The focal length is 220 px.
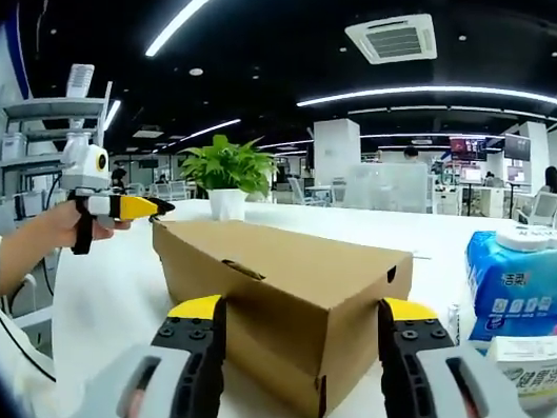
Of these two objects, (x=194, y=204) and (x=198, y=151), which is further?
(x=194, y=204)

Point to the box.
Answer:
(289, 281)

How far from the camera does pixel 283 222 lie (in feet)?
2.688

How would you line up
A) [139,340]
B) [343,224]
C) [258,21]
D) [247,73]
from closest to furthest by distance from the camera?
1. [139,340]
2. [343,224]
3. [258,21]
4. [247,73]

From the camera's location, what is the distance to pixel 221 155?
0.776 m

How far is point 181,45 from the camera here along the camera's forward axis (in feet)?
7.068

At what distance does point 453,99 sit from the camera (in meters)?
3.128

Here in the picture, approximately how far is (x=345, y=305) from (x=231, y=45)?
10.596ft

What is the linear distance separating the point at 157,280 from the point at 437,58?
3766 millimetres

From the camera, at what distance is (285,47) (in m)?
2.429

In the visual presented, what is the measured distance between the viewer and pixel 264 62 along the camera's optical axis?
2809mm

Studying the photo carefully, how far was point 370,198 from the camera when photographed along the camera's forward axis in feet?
3.588

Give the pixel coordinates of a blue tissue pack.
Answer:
(531,286)

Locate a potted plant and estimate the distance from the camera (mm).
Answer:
(226,174), 782 mm

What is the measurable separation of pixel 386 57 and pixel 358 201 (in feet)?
7.449

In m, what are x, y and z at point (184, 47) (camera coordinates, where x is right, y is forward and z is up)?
(-1.322, 2.211, 2.144)

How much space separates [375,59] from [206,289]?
10.137 ft

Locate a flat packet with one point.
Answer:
(540,371)

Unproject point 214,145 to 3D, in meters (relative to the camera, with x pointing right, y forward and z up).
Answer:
(-0.240, 0.776, 0.231)

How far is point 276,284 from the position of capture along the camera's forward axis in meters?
0.106

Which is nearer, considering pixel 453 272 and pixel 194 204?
pixel 453 272
